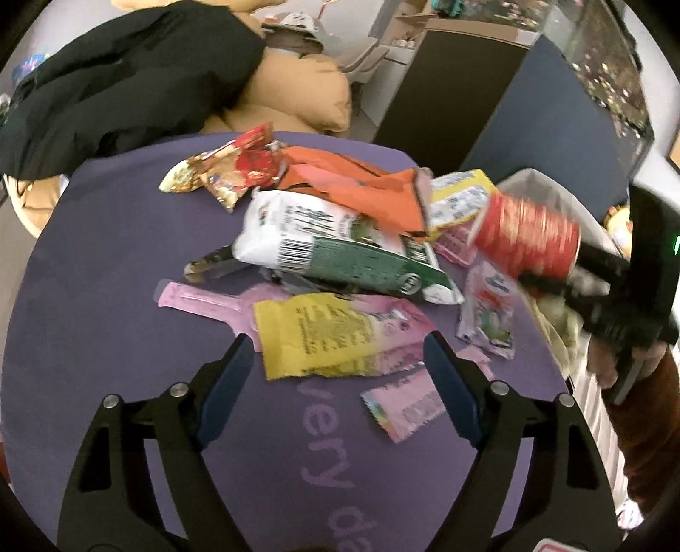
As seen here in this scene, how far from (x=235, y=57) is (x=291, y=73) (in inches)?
5.03

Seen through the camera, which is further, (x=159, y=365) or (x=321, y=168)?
(x=321, y=168)

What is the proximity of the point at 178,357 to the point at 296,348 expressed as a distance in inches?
2.99

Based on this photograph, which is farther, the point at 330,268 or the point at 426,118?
the point at 426,118

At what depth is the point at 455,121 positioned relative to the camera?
45.3 centimetres

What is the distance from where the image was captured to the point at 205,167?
19.8 cm

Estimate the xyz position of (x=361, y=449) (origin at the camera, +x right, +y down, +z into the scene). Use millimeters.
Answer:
(14, 107, 129)

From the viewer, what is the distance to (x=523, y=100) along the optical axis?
0.317m

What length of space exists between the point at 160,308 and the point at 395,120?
802 millimetres

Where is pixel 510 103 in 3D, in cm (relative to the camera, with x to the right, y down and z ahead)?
(31.8, -30.8, 32.7)

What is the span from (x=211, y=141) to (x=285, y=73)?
0.287 metres

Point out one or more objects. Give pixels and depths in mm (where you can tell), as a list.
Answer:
- black cloth (128, 85)
- round purple table (106, 297)
- orange wrapper (353, 183): 187 mm
- dark partition (468, 85): 402 mm
- crumpled yellow-and-pink wrapper (332, 336): 145 mm
- white-and-green bag (340, 251): 166 mm

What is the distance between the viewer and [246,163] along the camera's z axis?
217mm

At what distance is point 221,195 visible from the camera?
0.212 meters

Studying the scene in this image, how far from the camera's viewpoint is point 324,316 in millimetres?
150

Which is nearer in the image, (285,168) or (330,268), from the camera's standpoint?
(330,268)

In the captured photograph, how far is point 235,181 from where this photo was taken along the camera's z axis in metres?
0.217

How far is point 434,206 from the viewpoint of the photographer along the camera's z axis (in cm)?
24.9
